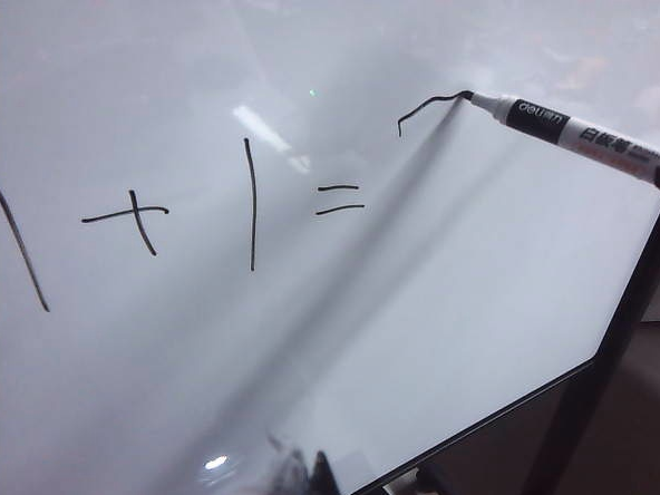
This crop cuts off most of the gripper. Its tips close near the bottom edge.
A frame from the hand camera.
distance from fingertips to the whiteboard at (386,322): 0.255 meters
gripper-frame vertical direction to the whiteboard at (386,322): down
